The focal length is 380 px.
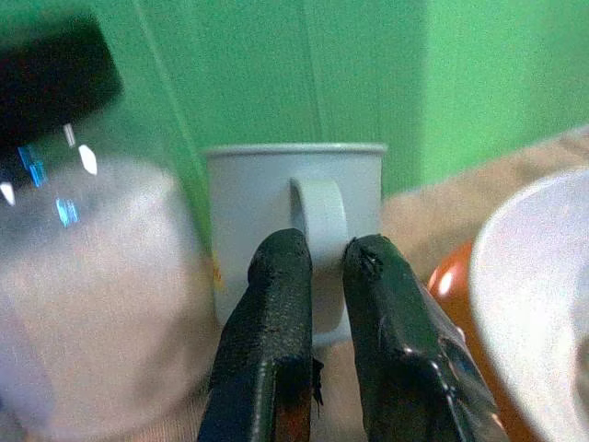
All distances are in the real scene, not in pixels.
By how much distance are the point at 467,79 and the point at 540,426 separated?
232 millimetres

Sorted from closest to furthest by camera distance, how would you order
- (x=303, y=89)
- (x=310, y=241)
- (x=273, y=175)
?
(x=310, y=241)
(x=273, y=175)
(x=303, y=89)

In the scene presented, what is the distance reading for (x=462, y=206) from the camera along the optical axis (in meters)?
0.279

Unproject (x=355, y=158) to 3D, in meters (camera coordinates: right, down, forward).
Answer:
(0.019, -0.021, 0.125)

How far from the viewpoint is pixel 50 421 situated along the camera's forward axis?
0.150 metres

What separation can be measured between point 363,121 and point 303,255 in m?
0.183

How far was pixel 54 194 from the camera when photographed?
0.118 metres

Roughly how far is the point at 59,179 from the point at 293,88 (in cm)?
14.1

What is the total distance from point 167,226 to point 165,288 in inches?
1.03

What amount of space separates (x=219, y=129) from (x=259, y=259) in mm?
153

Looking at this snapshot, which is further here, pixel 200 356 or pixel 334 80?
pixel 334 80

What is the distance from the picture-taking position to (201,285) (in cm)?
16.9

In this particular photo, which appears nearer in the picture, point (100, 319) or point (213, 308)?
point (100, 319)

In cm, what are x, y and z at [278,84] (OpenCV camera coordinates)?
(-1.1, -7.9, 21.6)

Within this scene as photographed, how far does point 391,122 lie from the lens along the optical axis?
25.7 centimetres

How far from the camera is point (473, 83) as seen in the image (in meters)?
0.263

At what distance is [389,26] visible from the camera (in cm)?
21.9

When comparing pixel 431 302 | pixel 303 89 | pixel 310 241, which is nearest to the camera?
pixel 431 302

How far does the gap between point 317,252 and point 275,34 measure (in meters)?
0.150

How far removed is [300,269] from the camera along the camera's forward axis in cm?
7.9

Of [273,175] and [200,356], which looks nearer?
[273,175]

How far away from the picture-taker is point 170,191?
6.81 inches

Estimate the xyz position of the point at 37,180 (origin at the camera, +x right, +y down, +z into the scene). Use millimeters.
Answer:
(-77, -12, 110)
